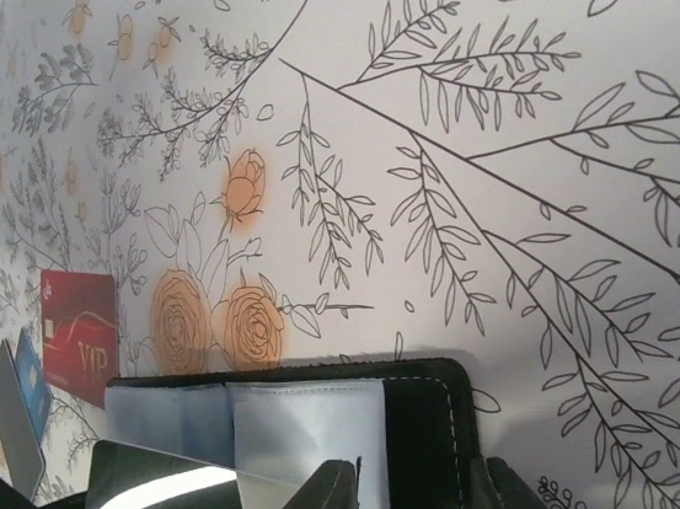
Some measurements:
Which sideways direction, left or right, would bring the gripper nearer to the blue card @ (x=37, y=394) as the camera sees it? Left
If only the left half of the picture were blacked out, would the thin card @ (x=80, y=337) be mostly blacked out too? Yes
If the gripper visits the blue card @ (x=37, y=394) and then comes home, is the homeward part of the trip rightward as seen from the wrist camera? Yes
